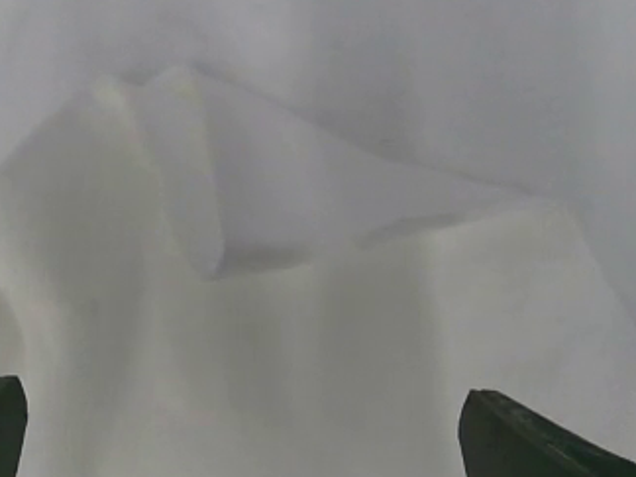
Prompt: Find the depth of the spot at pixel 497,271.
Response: ~198 mm.

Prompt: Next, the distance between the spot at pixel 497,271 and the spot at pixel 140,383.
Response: ~99 mm.

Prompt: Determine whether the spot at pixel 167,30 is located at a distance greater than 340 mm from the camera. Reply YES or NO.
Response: NO.

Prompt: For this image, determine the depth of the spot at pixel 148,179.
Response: ~204 mm.

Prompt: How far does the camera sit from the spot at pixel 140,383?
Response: ~204 mm.

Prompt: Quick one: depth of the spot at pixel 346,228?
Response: ~201 mm.

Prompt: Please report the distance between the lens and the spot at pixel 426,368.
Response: ~199 mm.

